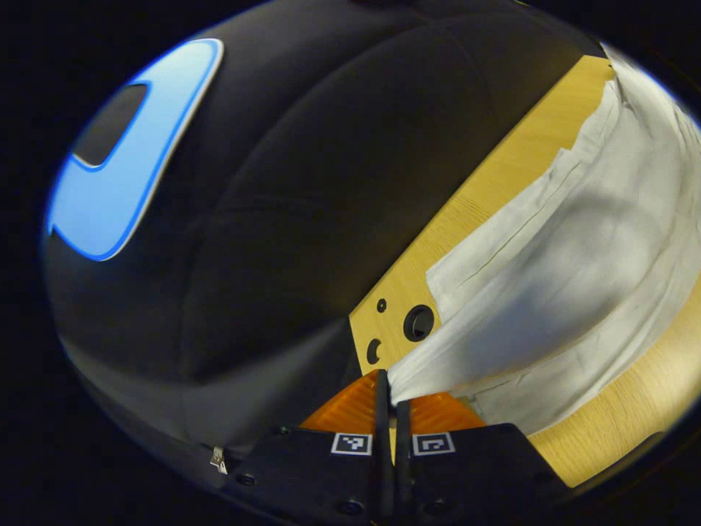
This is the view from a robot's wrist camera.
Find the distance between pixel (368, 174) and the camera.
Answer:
around 21.7 cm
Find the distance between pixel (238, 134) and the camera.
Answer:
around 15.0 cm
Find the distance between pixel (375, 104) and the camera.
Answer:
around 16.5 cm
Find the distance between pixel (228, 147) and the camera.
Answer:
around 15.5 cm
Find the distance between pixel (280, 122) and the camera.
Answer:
around 15.5 cm
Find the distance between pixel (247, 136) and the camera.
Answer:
around 15.4 cm
